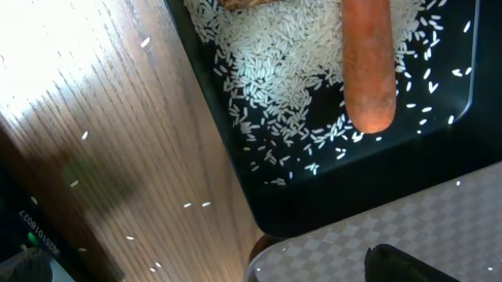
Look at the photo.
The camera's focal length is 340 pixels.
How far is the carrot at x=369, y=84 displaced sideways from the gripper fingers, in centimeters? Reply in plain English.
For the fingers to line up with the carrot, the hand should shift 9.2 cm to the right.
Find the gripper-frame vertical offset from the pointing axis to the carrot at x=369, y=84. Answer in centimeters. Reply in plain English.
The TCP, moving up or down in the end effector's frame to center on the carrot at x=369, y=84, needs to go 2.0 cm up.
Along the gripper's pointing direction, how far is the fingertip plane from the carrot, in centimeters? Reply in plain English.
Counting only the direction the gripper points, the carrot is ahead of the jaw tips by 11.5 cm.
